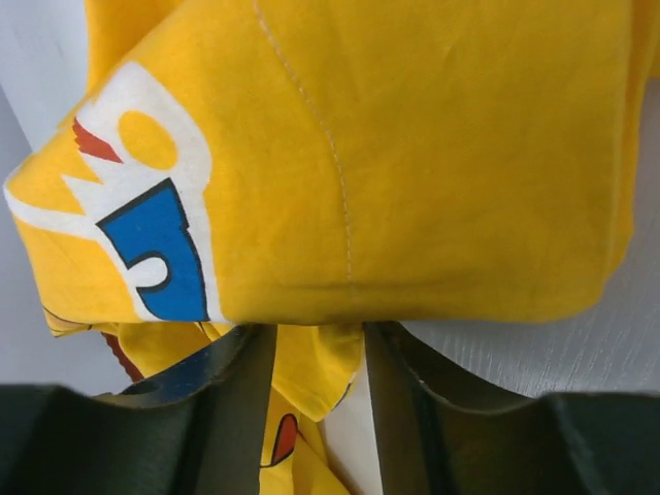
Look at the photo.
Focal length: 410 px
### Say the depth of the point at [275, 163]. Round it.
Looks like 9 cm.

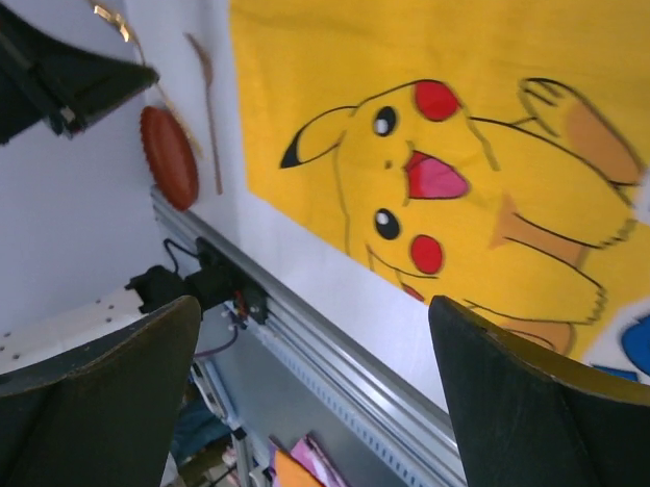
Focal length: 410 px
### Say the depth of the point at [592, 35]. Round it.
Looks like 20 cm.

